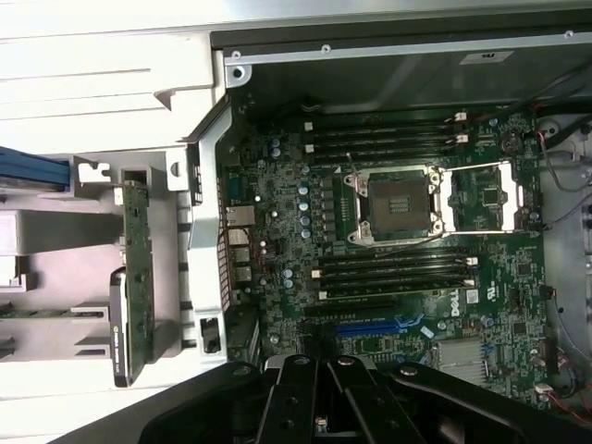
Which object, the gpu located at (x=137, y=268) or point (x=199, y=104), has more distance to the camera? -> gpu located at (x=137, y=268)
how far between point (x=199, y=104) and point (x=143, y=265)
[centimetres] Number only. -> 17
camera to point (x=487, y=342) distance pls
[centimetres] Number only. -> 36
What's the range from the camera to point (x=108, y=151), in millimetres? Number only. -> 367
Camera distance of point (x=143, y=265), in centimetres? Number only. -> 31
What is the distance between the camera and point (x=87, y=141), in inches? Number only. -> 14
